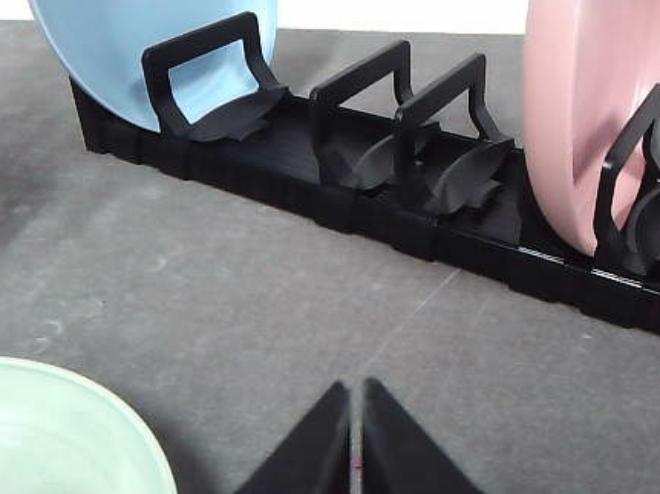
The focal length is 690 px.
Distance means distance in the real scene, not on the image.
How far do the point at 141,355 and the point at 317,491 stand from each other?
241 millimetres

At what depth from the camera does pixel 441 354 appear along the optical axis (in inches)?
12.11

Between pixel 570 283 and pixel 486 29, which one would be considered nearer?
pixel 570 283

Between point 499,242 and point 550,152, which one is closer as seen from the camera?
point 550,152

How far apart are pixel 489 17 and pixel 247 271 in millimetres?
446

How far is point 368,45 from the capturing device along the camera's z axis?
66.7cm

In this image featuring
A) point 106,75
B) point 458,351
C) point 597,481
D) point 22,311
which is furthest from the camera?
point 106,75

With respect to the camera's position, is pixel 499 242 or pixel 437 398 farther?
pixel 499 242

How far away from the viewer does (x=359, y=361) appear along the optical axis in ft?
0.999

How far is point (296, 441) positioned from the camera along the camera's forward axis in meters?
0.101

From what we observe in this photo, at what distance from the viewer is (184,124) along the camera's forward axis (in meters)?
0.446

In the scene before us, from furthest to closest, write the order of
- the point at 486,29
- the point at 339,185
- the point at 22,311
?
the point at 486,29
the point at 339,185
the point at 22,311

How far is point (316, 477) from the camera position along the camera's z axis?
9.0cm

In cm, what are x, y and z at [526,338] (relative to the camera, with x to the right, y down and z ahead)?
(8.9, 4.2, 31.4)

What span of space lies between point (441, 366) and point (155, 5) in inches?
12.52

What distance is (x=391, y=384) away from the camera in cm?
29.3

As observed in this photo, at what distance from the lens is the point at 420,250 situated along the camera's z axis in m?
0.366

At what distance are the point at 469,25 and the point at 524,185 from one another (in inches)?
13.61

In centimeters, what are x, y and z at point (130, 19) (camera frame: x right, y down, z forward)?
(-12.9, -14.9, 45.5)

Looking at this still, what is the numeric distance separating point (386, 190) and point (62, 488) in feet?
0.715

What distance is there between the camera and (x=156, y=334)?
323 millimetres

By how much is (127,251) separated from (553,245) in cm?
22.3

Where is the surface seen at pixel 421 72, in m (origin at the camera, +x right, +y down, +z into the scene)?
(0.080, -0.152, 0.600)
